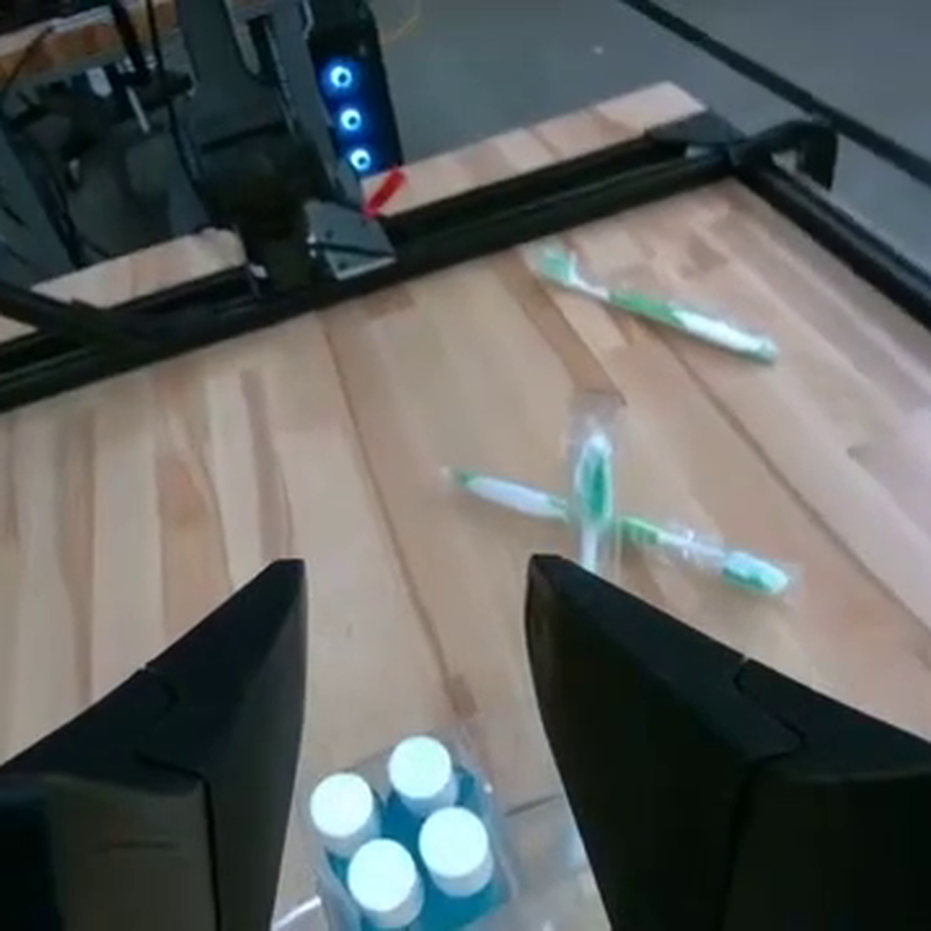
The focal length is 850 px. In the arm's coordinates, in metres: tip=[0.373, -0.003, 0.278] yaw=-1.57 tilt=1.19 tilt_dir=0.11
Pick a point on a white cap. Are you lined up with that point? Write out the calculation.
White cap: at (456, 854)
Going straight down, the gripper lands: below the image
Error right in the image ≈ -0.029 m
Error up in the image ≈ 0.042 m
Image right, in the arm's axes = (cos(yaw), sin(yaw)) = (cos(-1.57), sin(-1.57)) = (0.001, -1.000)
Image up, in the arm's axes = (-sin(yaw), cos(yaw)) = (1.000, 0.001)
Move = error right * image right + error up * image up = -0.029 * (0.001, -1.000) + 0.042 * (1.000, 0.001) = (0.042, 0.029) m
New position = tip + move = (0.373, -0.003) + (0.042, 0.029) = (0.415, 0.026) m
Distance to move = sqrt(0.042^2 + 0.029^2) = 0.051 m
Lined up (within 0.02 m)? 0.051 >= 0.02, so no
